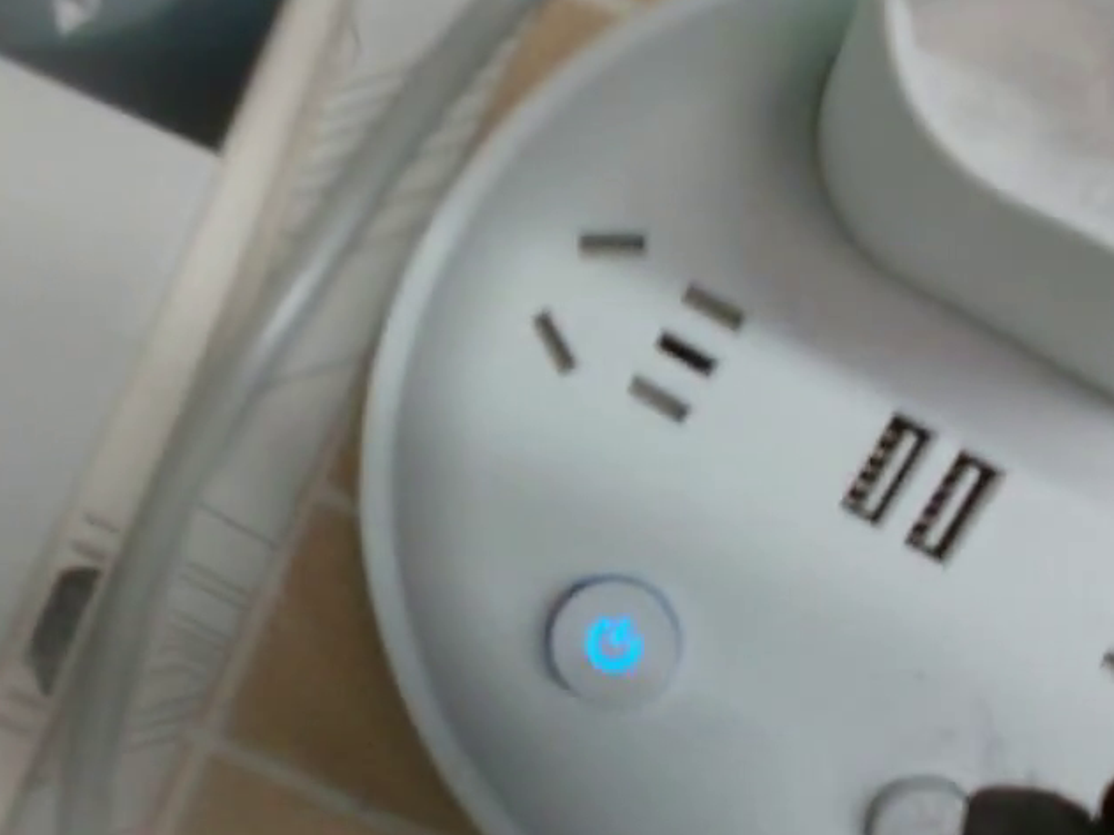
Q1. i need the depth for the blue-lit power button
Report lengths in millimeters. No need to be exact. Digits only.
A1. 212

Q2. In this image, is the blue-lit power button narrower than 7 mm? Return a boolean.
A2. False

